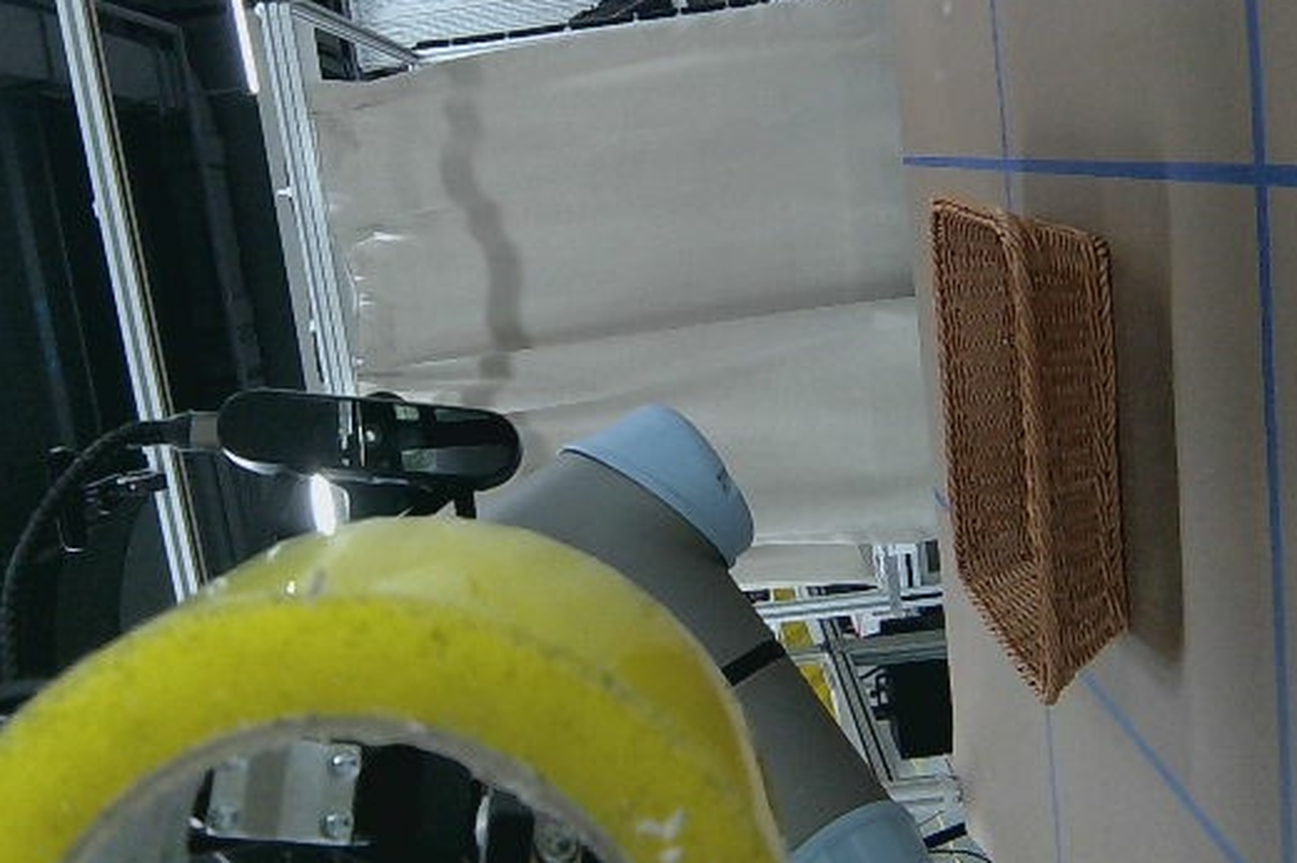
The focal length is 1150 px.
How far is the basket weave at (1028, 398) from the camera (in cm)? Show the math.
Real size ~ 32.1 cm
Opposite edges: (1018, 218), (1047, 701)
Size in the image = sqrt((1047 - 1018)**2 + (701 - 218)**2) = 484 px
Depth = focal length * real size / size in the image = 1150 * 32.1 / 484 = 76.3 cm
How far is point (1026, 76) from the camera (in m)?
0.858
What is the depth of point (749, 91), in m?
1.836
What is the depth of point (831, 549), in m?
2.073
